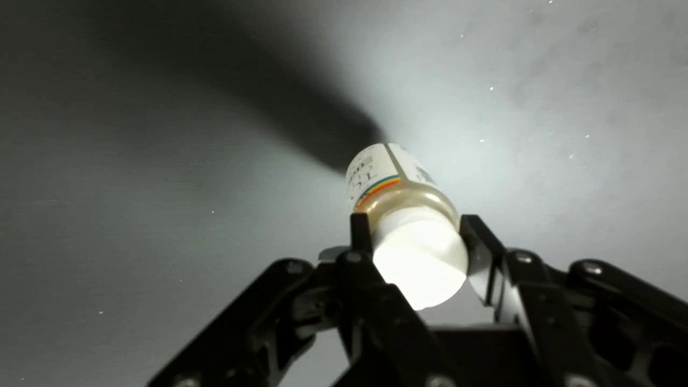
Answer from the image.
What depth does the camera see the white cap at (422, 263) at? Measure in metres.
roughly 0.158 metres

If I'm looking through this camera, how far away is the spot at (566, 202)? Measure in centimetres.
roughly 33.1 centimetres

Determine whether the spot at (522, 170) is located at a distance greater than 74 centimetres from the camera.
nope

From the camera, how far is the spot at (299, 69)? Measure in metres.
roughly 0.277 metres

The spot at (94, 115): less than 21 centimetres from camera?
nope

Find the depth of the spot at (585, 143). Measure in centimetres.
roughly 31.3 centimetres

